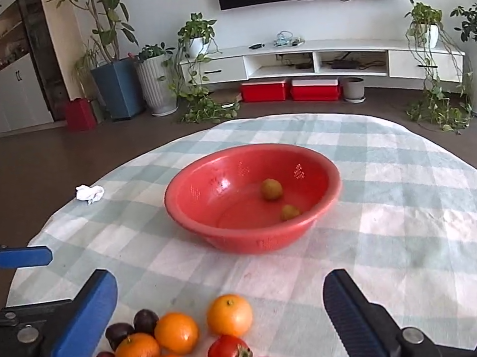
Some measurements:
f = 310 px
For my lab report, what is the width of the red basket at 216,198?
18.2 centimetres
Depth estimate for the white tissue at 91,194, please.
47.8 centimetres
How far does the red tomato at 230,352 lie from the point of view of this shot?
20.2 centimetres
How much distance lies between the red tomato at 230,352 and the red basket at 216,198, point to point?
23.1 centimetres
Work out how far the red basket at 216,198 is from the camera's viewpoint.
40.7 centimetres
